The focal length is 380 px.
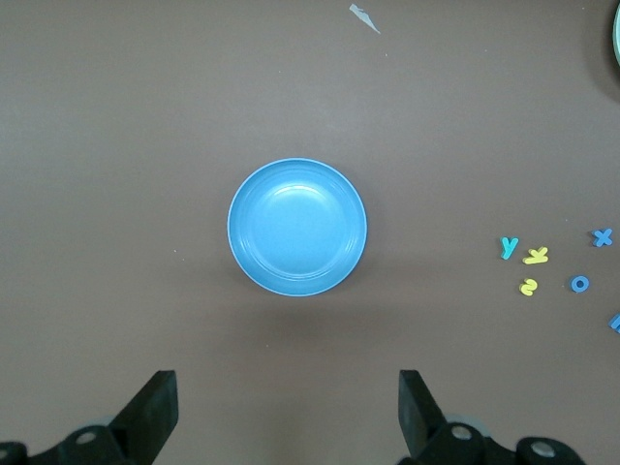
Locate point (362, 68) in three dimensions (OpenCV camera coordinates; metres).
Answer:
(0.069, -0.235, 0.520)

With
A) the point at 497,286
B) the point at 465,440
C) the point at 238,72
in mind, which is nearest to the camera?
the point at 465,440

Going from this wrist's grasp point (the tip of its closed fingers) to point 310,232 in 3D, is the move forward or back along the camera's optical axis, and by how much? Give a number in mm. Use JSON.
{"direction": "forward", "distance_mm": 385}

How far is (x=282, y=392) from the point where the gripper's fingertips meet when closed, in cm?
46.9

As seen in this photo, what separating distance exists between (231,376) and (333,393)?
165mm

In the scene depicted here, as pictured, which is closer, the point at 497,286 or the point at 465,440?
the point at 465,440

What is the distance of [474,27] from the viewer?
509 mm

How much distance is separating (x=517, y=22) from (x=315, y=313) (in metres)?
0.497

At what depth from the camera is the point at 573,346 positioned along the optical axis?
1.872 ft

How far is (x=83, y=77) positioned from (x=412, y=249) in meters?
0.534

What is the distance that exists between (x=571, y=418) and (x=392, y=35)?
64.1cm

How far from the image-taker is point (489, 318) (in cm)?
56.7

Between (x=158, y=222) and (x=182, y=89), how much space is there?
0.640 ft

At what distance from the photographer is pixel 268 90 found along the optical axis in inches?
20.76

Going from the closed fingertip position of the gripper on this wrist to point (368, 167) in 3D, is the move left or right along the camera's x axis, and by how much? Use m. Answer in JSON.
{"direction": "right", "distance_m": 0.090}

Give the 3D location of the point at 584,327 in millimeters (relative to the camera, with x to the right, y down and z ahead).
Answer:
(413, 139, 566)

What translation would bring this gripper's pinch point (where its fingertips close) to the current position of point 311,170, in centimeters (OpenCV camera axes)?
(0.8, -15.6, 36.5)

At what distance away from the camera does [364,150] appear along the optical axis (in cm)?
53.6

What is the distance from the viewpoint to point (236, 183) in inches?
21.55

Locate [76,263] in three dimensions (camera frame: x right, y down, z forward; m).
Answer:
(-0.363, 0.040, 0.571)

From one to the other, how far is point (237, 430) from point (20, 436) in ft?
1.182

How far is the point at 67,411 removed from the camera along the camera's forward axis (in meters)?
0.608

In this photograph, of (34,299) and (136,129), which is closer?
(136,129)

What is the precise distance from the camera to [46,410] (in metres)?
0.609

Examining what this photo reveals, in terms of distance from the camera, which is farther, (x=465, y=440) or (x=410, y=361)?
(x=410, y=361)

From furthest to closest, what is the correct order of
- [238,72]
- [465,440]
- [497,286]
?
[497,286]
[238,72]
[465,440]

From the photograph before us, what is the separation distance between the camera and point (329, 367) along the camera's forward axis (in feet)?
1.920
